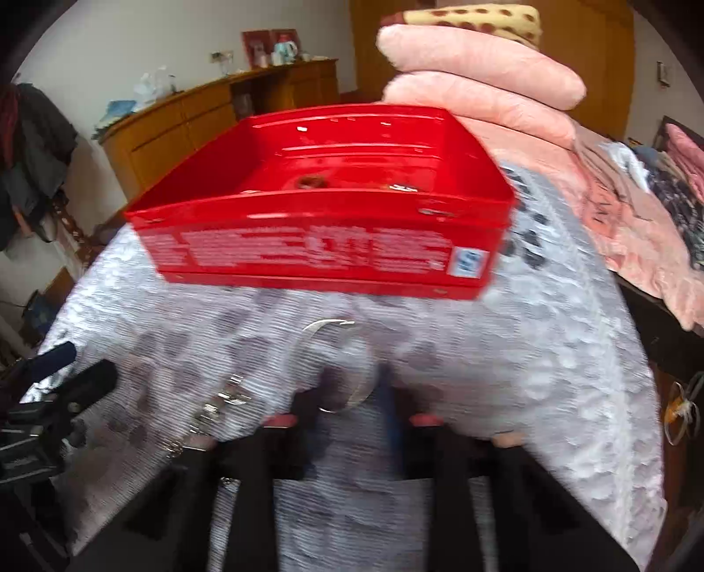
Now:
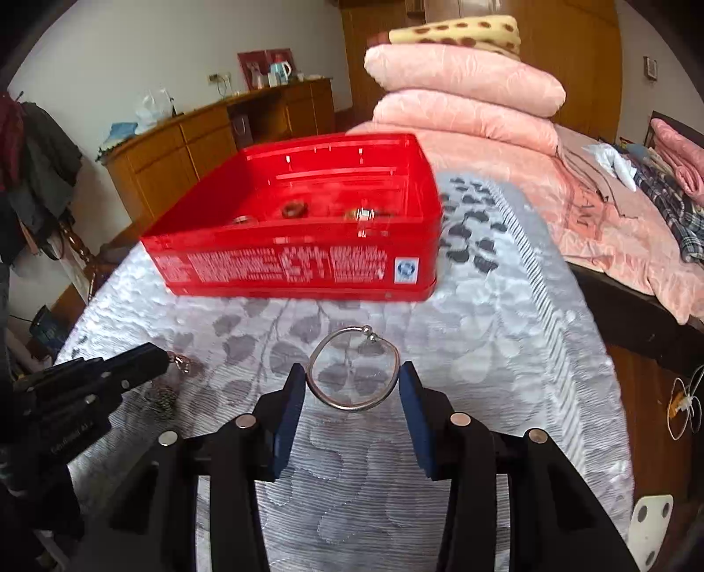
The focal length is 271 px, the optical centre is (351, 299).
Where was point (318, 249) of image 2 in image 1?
[357, 229]
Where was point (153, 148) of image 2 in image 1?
[152, 126]
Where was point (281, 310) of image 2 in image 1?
[303, 305]
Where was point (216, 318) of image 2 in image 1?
[218, 312]
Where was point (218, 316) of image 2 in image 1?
[220, 310]
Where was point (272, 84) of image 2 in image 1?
[276, 63]
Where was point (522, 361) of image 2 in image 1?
[580, 372]
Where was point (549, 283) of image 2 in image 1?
[595, 285]
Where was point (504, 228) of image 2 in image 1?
[544, 220]
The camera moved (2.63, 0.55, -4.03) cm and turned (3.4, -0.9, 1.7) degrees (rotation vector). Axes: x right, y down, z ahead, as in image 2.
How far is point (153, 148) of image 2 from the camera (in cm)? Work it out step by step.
In image 1: (152, 126)
Lens distortion: too large to triangulate
Estimated depth ≈ 102.4 cm
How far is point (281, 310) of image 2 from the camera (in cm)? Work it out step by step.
In image 1: (303, 305)
Lens distortion: small
Corrected for the turn = (303, 305) rotated by (-3.4, 0.9, -1.7) degrees = (308, 322)
Parallax in x = 308 − 281 = 27 px
Pixels from centre = 308 − 351 = -43 px
Depth = (focal length × move right − pixels from centre × move ahead) / parallax = (271 × 2.63 − (-43) × (-4.03)) / 27 = (712.73 − 173.29) / 27 = 539.44 / 27 = 20.0 cm
